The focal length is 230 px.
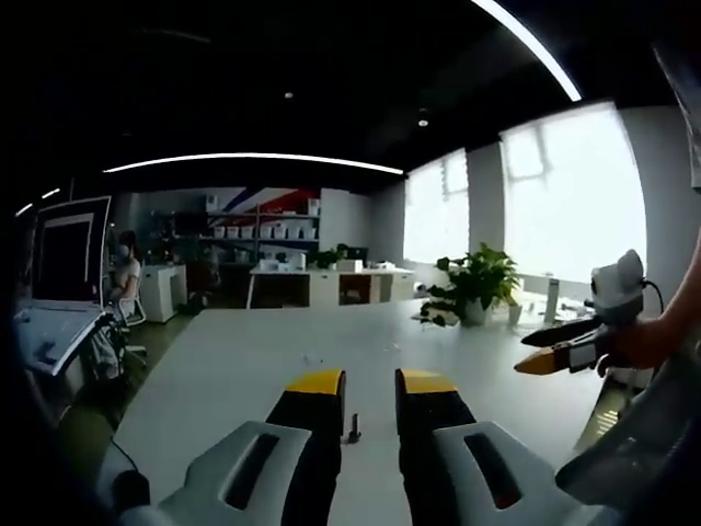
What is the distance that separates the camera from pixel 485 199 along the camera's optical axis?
2603 millimetres

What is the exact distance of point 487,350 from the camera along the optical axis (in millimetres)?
642

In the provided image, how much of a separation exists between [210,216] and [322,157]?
2616mm

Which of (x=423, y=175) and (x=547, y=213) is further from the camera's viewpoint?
(x=423, y=175)

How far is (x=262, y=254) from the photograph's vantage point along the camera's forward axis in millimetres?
4326

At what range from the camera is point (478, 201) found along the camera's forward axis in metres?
2.73

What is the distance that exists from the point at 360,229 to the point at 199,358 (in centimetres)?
474.3

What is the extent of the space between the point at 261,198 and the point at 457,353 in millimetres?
4745

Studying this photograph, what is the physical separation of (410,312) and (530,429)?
899 millimetres

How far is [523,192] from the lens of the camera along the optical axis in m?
2.14

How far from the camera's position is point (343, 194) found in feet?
16.07

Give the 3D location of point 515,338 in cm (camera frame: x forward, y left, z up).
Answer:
(71.9, -57.2, -27.4)

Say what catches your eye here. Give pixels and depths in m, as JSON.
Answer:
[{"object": "thin stud", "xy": [354, 427], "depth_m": 0.312}]

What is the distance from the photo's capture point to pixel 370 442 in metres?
0.29

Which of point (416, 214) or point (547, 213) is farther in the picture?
point (416, 214)

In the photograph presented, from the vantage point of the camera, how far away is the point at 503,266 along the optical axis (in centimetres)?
85.5

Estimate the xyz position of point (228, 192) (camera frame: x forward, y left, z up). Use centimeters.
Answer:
(405.9, 288.3, 155.2)

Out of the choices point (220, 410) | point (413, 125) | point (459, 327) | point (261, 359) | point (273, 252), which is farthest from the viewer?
point (273, 252)
